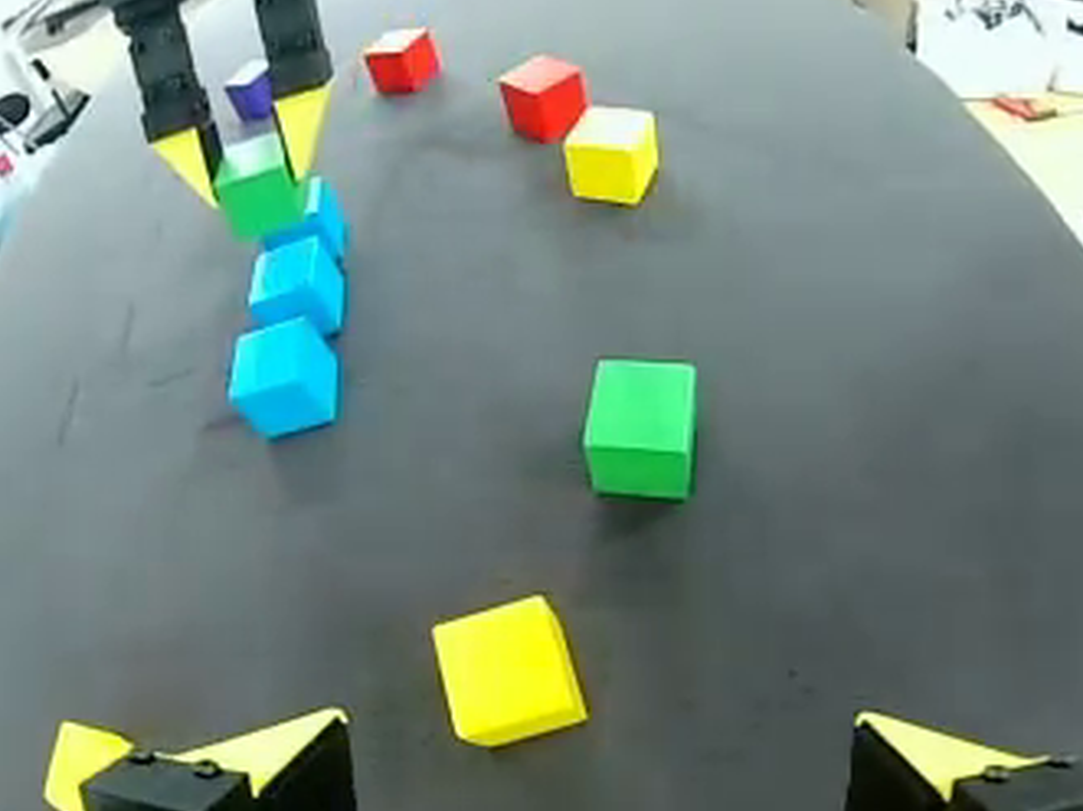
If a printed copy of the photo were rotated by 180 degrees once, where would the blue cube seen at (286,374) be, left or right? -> right
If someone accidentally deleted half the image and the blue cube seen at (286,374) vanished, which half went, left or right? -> left
